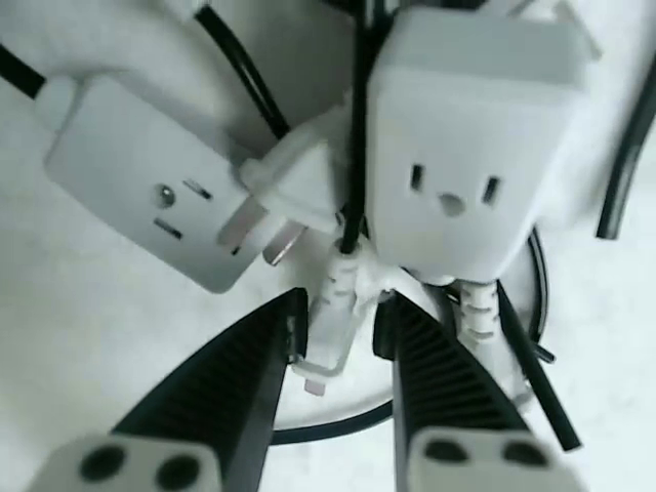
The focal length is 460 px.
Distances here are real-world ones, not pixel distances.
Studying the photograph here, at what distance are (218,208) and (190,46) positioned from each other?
3.8 cm

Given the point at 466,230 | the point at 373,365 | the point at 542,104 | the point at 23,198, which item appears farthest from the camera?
the point at 373,365

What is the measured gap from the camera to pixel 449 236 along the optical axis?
0.088 metres

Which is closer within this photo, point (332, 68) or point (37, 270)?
point (332, 68)

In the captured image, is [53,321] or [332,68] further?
[53,321]

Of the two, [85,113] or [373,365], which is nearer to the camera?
[85,113]

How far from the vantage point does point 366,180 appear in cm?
8.7

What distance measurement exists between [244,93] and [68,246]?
69 millimetres

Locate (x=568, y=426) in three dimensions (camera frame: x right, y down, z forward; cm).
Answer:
(5.7, 4.5, 11.5)

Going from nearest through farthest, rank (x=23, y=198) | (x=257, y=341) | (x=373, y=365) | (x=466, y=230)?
(x=466, y=230)
(x=257, y=341)
(x=23, y=198)
(x=373, y=365)

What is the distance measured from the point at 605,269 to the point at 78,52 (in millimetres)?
146

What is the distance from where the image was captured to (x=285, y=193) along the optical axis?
94 mm

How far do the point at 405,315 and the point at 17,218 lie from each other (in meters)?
0.110

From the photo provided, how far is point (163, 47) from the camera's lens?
10.6 cm

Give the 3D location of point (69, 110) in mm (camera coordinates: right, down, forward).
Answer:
(-55, -28, 96)

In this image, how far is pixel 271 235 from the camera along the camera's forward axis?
0.348 feet

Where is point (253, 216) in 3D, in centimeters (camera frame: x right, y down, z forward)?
(-1.9, -0.7, 10.3)

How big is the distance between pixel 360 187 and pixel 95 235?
82mm

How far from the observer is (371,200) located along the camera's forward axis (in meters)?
0.087

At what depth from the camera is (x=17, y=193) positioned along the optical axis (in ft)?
0.411

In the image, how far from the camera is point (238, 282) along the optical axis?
0.137 m

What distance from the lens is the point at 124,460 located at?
0.225ft

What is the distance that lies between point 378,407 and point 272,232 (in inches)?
3.20
